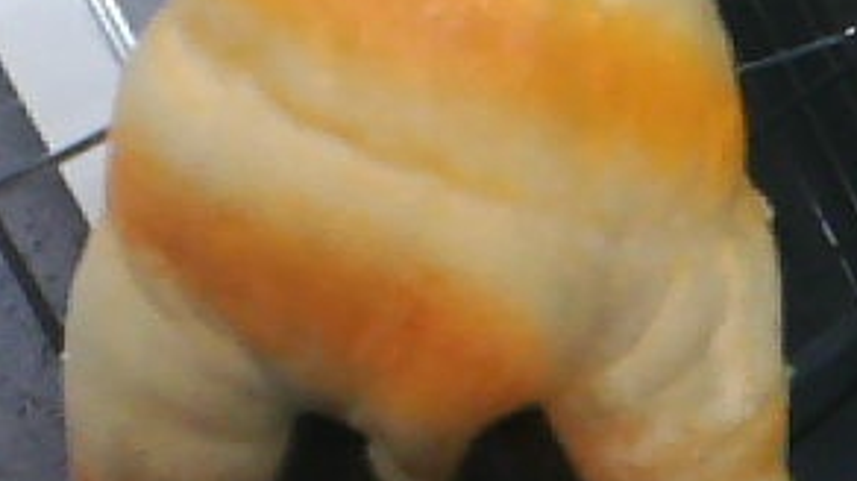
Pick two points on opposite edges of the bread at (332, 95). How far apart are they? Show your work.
Actual span ≈ 5.2 cm
Opposite edges: (115, 119), (727, 53)
Span in pixels = √((727 − 115)² + (119 − 53)²) = 616 px
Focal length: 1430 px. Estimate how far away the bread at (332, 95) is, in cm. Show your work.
Depth = focal length × actual span / span in pixels = 1430 × 5.2 / 616 = 12.1 cm
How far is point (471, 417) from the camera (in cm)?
11.1
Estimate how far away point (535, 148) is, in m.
0.113
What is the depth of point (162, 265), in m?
0.118
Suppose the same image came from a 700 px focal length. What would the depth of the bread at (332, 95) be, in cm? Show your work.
Depth = focal length × actual span / span in pixels = 700 × 5.2 / 616 = 5.9 cm
